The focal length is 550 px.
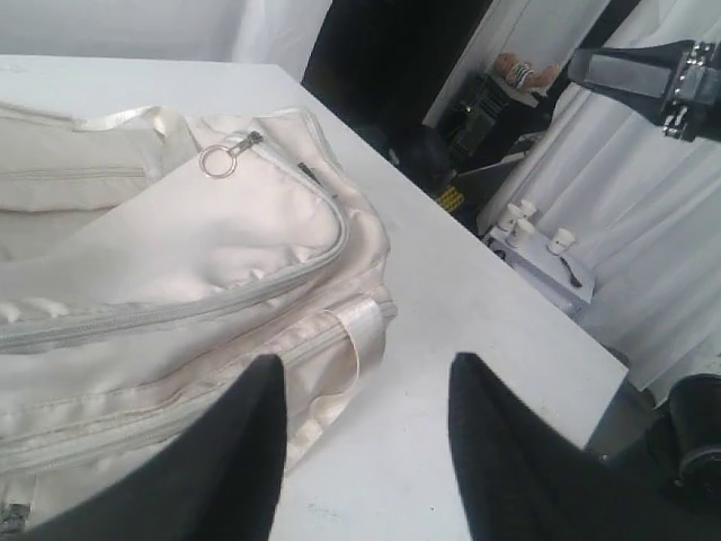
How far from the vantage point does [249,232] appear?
16.60 inches

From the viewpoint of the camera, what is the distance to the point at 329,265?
38.4cm

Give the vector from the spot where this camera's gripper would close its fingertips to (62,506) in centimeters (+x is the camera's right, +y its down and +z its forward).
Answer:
(-13.0, 8.1, 12.2)

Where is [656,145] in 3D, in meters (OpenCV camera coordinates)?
(1.007, -0.337, 1.897)

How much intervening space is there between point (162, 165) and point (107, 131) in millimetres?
74

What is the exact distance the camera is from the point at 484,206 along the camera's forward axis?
2332 mm

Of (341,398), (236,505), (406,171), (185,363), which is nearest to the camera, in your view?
(236,505)

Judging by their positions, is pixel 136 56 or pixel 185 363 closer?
pixel 185 363

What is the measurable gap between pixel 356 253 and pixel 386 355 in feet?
0.530

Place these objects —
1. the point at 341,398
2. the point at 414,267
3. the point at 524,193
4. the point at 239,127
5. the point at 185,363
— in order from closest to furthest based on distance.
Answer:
the point at 185,363, the point at 341,398, the point at 239,127, the point at 414,267, the point at 524,193

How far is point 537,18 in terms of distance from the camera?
233.7cm

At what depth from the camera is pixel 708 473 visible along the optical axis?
1.414 ft

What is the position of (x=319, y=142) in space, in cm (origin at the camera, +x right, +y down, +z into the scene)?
(-3.7, -9.7, 52.5)

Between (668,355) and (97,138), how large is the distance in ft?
6.014

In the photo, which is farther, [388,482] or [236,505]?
[388,482]

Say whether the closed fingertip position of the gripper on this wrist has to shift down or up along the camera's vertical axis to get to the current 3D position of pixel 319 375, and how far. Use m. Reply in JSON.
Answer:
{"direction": "down", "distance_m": 0.053}

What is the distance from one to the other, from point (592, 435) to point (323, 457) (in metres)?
0.312

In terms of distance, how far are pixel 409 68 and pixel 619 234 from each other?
1.077m

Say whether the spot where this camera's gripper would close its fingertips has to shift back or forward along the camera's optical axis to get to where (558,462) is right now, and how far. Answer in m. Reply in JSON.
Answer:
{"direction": "back", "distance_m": 0.044}

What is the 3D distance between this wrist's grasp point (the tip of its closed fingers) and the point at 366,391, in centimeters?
38.7

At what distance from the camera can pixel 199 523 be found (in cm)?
6.3

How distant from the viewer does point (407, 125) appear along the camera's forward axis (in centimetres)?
193.3

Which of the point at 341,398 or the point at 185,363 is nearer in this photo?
the point at 185,363

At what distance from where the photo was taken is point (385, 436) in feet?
1.517

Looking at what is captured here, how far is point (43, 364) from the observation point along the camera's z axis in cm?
24.1

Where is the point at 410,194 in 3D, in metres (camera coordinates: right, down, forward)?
(0.081, -0.080, 0.864)

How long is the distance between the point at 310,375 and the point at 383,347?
64mm
